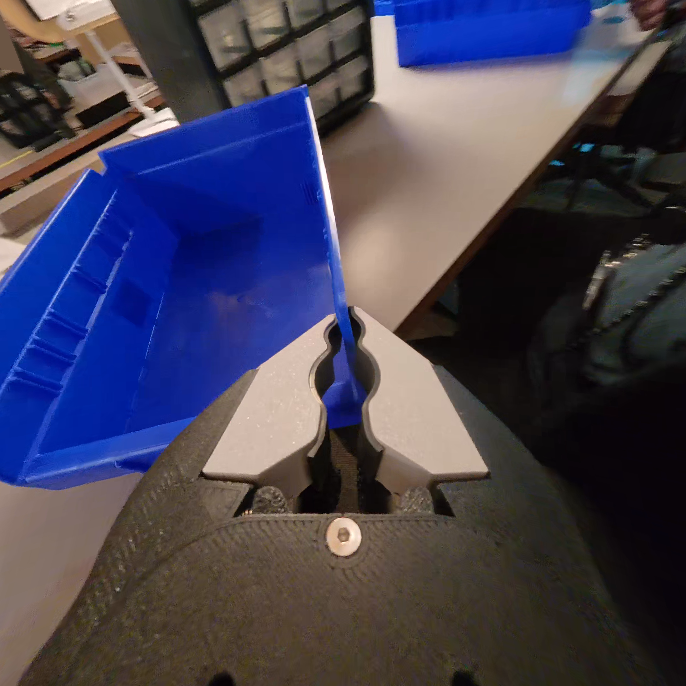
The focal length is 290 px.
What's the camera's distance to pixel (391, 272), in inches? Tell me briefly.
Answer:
From where the picture was taken, pixel (391, 272) is about 10.5in away.
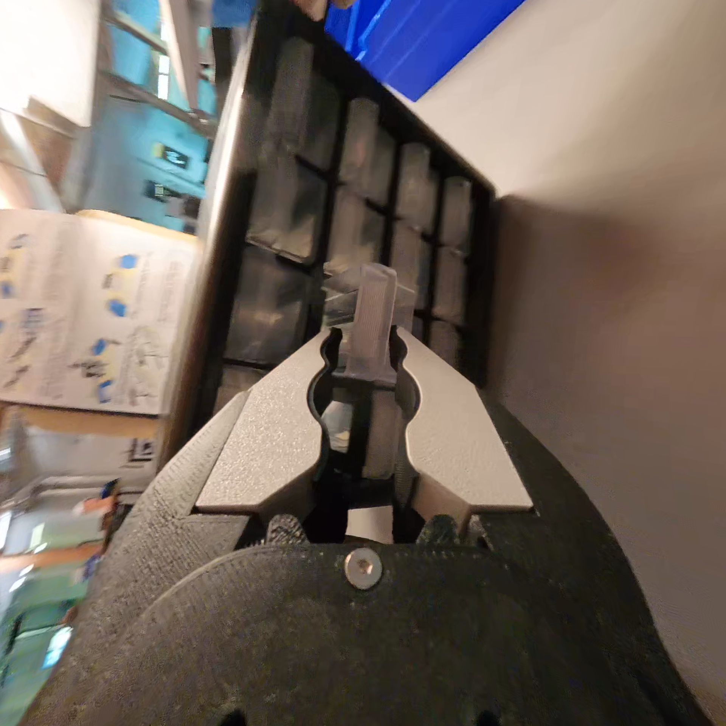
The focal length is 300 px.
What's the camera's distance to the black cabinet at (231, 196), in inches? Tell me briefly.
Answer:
From where the picture was taken, the black cabinet at (231, 196) is about 5.5in away.
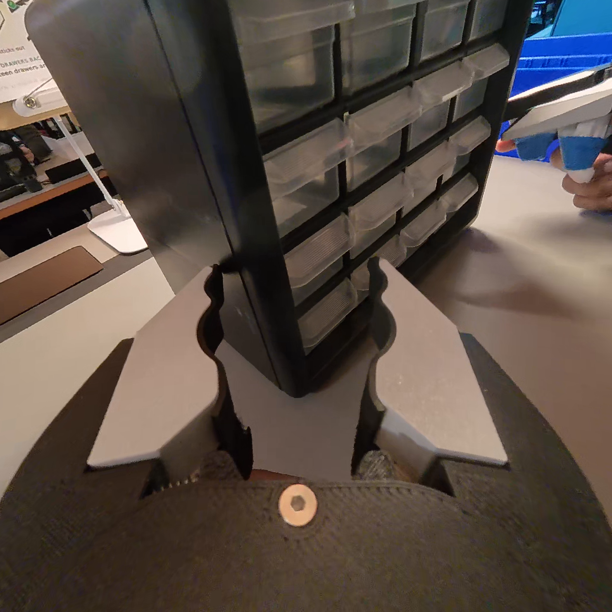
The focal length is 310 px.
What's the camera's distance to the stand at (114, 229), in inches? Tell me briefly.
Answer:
From where the picture was taken, the stand at (114, 229) is about 16.8in away.
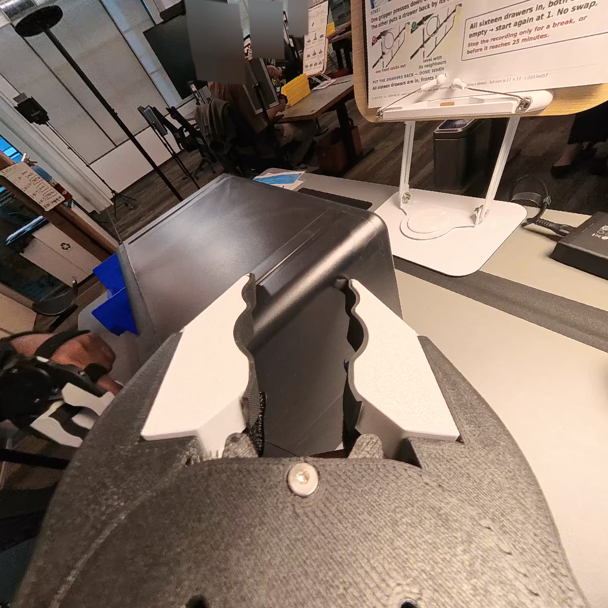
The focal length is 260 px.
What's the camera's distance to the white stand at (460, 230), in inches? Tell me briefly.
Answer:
From where the picture was taken, the white stand at (460, 230) is about 15.6in away.
